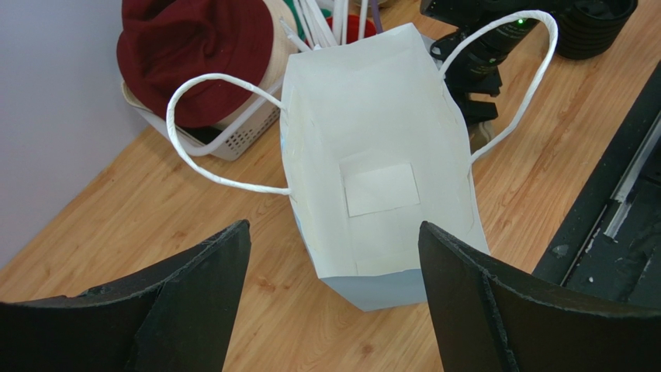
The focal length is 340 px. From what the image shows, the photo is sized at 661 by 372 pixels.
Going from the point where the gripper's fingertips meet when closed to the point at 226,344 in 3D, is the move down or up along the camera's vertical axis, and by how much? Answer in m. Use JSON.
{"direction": "down", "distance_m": 0.037}

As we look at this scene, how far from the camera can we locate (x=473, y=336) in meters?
0.09

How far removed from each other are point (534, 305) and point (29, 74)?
0.67 m

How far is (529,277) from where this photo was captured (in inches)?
3.44

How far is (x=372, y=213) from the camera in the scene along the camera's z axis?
20.03 inches

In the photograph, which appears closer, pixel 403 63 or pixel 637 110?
pixel 403 63

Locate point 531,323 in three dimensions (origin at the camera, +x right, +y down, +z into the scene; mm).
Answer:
(37, 26, 63)

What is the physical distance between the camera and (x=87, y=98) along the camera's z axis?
56.0 cm

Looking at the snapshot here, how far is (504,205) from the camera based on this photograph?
0.48 meters

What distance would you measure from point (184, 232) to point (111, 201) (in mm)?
176

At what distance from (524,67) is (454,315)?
59.6 cm

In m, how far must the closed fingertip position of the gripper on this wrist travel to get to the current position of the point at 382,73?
0.24

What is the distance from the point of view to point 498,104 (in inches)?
21.51

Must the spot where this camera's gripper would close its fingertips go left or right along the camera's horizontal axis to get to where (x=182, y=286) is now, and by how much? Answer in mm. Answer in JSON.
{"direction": "left", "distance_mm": 37}

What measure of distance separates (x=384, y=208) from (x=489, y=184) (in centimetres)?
16.0

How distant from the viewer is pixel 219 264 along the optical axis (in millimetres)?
110

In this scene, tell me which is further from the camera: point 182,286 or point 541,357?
point 182,286

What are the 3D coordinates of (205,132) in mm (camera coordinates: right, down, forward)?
(-223, -98, 573)

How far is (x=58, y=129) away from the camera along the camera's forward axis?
550 mm

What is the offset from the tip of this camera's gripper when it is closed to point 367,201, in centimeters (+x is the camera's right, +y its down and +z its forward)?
(4.9, 0.1, 36.8)

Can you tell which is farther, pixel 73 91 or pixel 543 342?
pixel 73 91

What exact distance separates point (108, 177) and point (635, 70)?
36.70 inches

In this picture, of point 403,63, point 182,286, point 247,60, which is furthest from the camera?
point 247,60

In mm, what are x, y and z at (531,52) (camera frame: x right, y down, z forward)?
(338, -238, 576)

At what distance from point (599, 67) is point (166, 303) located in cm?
69.7

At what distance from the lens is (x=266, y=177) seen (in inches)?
22.46

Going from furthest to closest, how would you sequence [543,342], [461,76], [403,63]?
[461,76], [403,63], [543,342]
